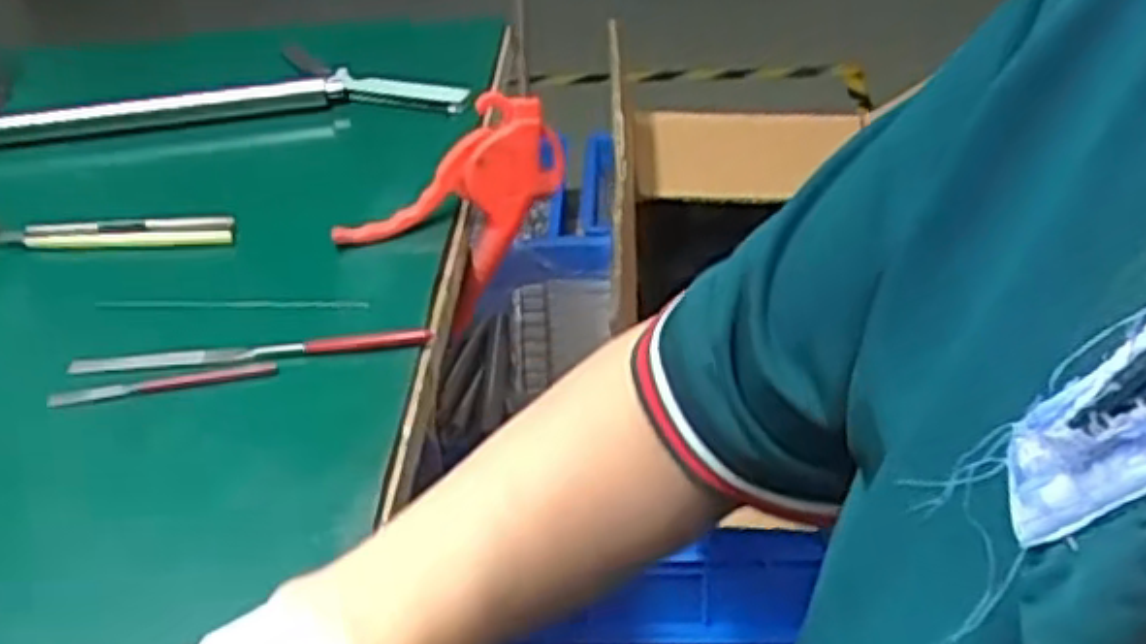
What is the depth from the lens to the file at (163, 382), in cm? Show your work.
Edges: (47, 402), (279, 367)
True span across the view ≈ 11.1 cm
Apparent span = sqrt((279 - 47)^2 + (402 - 367)^2) = 235 px
Focal length ≈ 1090 px
Depth = focal length * true span / apparent span = 1090 * 11.1 / 235 = 51.5 cm
